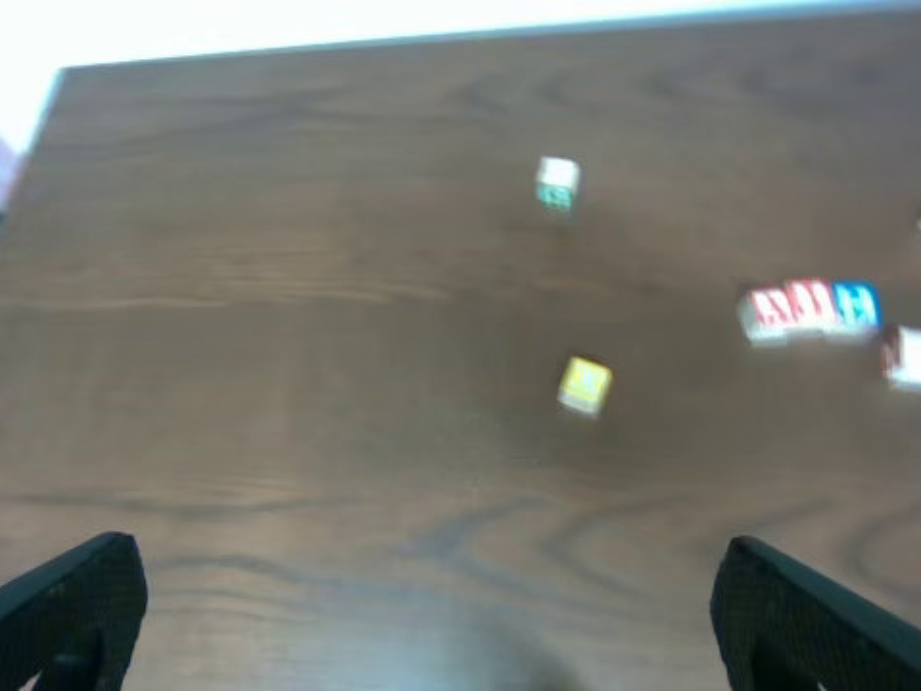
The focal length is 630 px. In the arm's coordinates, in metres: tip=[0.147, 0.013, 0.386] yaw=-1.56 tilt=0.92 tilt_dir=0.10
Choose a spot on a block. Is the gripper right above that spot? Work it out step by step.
Block: at (586, 377)
Where the gripper would land: (479, 634)
Gap right in the image ≈ 0.090 m
Gap up in the image ≈ 0.186 m
Image right, in the arm's axes = (cos(yaw), sin(yaw)) = (cos(-1.56), sin(-1.56)) = (0.011, -1.000)
Image up, in the arm's axes = (-sin(yaw), cos(yaw)) = (1.000, 0.011)
Move = gap right × image right + gap up × image up = 0.090 × (0.011, -1.000) + 0.186 × (1.000, 0.011) = (0.187, -0.088) m
Goal = tip + move = (0.147, 0.013) + (0.187, -0.088) = (0.334, -0.075) m
Distance to move = √(0.187² + (-0.088)²) = 0.207 m
Lined up (within 0.02 m)? 0.207 ≥ 0.02, so no
